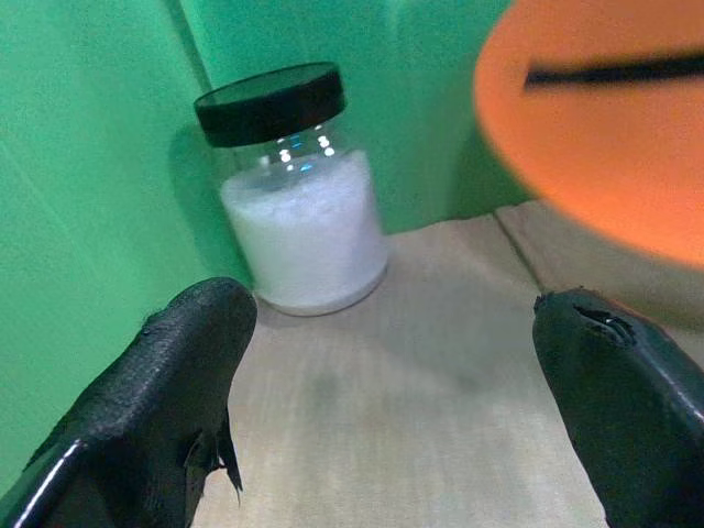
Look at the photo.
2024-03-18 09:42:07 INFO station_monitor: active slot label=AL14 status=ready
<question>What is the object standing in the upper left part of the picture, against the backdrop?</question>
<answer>A jar of white material</answer>
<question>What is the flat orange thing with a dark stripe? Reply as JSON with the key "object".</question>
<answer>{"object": "orange rounded item with a black stripe, exact identity unclear"}</answer>
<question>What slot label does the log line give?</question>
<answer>AL14</answer>
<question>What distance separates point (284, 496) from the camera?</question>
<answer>22.1 cm</answer>
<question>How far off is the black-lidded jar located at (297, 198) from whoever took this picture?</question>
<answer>29.1 cm</answer>
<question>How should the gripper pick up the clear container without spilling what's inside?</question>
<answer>Grip its sides gently and keep it upright</answer>
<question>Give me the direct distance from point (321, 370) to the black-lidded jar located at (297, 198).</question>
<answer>11.2 cm</answer>
